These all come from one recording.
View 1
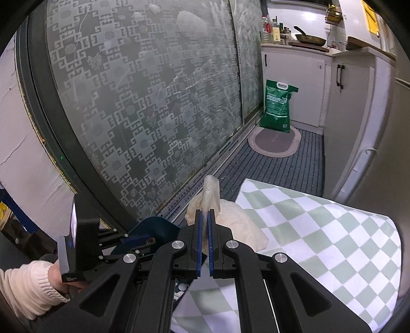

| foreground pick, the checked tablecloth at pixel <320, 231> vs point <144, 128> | the checked tablecloth at pixel <320, 231> |
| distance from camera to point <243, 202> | 19.5 cm |
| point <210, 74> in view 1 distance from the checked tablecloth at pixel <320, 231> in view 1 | 69.5 cm |
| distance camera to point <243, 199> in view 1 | 19.8 cm |
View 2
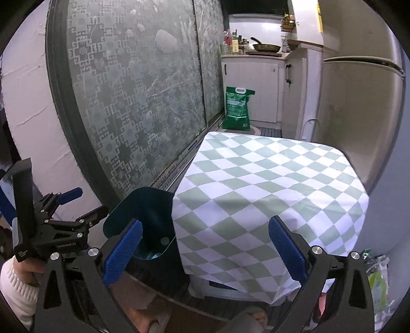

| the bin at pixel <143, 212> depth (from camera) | 52.7 cm |
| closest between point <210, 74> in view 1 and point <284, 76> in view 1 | point <210, 74> in view 1 |
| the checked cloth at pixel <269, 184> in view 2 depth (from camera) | 20.8 cm |
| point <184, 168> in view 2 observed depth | 96.7 cm |
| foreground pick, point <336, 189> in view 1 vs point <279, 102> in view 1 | point <336, 189> in view 1 |
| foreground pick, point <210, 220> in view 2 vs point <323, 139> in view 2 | point <210, 220> in view 2 |
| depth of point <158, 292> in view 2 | 43.9 cm |
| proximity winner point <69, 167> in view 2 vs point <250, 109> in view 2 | point <69, 167> in view 2 |
